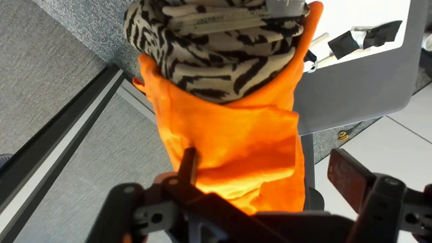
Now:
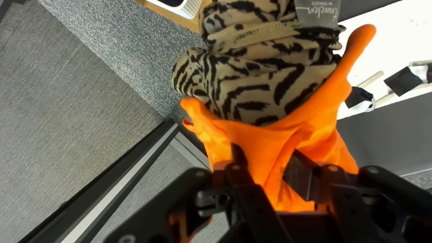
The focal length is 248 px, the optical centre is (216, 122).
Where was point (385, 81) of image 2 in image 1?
[329, 43]
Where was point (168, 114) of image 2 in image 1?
[110, 59]
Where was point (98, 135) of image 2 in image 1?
[27, 82]
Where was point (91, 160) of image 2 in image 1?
[23, 110]
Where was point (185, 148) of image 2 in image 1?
[132, 96]
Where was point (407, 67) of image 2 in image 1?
[349, 31]
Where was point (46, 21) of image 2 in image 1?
out of view
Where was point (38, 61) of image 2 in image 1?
out of view
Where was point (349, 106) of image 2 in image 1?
hidden
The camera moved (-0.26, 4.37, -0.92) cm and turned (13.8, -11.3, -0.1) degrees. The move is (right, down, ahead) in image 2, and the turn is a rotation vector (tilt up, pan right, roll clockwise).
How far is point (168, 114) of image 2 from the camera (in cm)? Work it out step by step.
Match in image 1: (110, 59)
Lens distortion: small
Corrected for the turn = (110, 59) rotated by (-13.8, 11.3, 0.1) degrees = (166, 122)
Shift in y = 122 − 114 = 8 px, too small to triangulate
Depth ≈ 141.5 cm
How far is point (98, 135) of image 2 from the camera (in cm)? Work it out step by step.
Match in image 1: (27, 82)
Lens distortion: small
Corrected for the turn = (27, 82) rotated by (-13.8, 11.3, 0.1) degrees = (96, 143)
Shift in y = 143 − 135 = 8 px, too small to triangulate
Depth ≈ 147.2 cm
